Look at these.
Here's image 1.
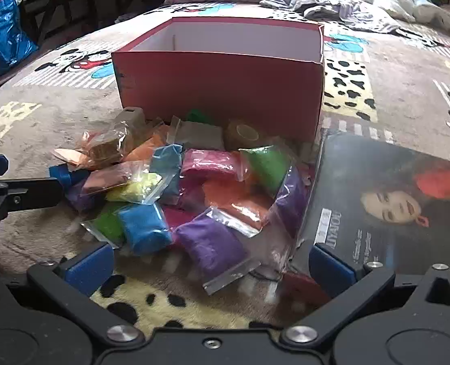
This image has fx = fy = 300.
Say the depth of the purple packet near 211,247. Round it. 24 centimetres.
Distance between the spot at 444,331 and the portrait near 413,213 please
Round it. 23 centimetres.
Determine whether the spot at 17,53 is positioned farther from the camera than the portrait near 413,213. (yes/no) Yes.
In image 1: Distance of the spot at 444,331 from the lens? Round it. 5 centimetres.
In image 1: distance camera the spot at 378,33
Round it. 80 centimetres.
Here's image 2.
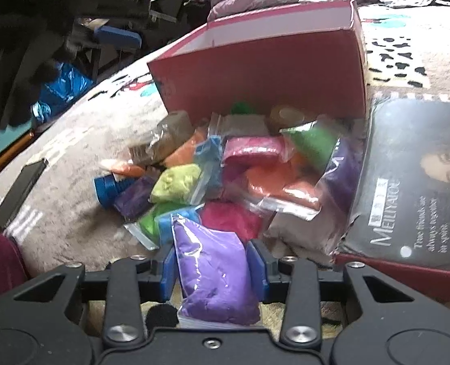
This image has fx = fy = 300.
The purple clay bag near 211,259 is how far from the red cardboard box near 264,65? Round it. 26 centimetres.
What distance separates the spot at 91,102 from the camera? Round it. 72 centimetres.
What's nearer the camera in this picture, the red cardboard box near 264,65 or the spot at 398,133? The spot at 398,133.
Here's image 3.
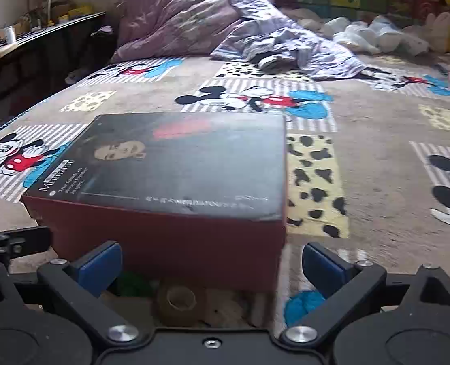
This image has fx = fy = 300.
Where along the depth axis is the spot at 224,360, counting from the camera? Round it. 5 centimetres.
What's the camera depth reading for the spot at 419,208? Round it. 38 centimetres.
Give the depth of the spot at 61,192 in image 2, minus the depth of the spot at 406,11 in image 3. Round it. -85 centimetres.
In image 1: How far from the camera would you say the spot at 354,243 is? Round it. 23 centimetres.
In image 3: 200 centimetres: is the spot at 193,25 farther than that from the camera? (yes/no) No.
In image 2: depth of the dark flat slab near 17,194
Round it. 44 centimetres.
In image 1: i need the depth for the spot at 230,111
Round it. 37 centimetres.
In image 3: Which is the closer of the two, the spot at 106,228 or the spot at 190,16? The spot at 106,228.
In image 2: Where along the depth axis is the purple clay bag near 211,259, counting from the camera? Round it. 12 centimetres.
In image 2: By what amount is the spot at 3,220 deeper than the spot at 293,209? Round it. 18 centimetres.
